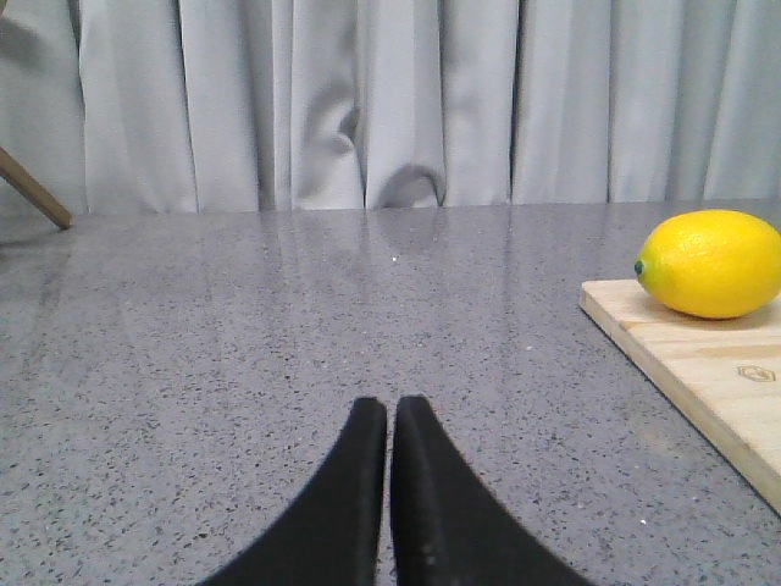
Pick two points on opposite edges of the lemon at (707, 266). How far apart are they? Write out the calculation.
True size ≈ 6.3 cm
Opposite edges: (707, 210), (707, 318)
Apparent size = 318 - 210 = 108 px
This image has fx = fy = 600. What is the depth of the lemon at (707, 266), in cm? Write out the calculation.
Depth = focal length × true size / apparent size = 600 × 6.3 / 108 = 35.0 cm
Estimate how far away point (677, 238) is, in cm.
34.3
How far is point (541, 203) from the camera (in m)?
0.740
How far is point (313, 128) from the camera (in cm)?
70.3
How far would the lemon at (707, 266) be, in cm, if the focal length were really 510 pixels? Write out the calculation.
Depth = focal length × true size / apparent size = 510 × 6.3 / 108 = 29.8 cm
